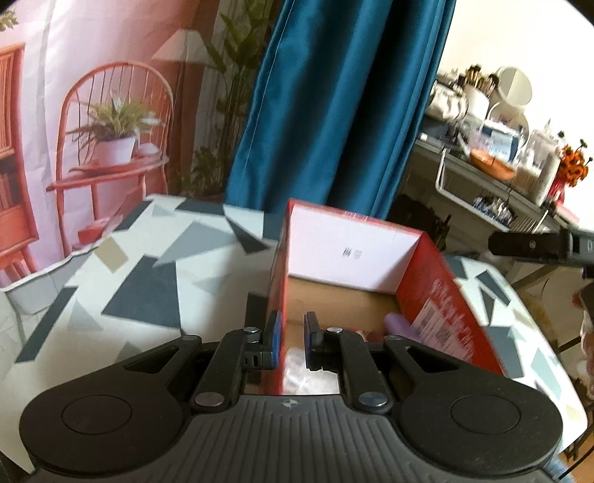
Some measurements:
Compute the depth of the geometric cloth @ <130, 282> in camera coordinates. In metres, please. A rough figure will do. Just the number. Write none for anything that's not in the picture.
0.35
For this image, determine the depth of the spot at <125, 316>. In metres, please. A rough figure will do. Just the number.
0.30
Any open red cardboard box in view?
yep
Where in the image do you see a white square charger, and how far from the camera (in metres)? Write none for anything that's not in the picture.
none
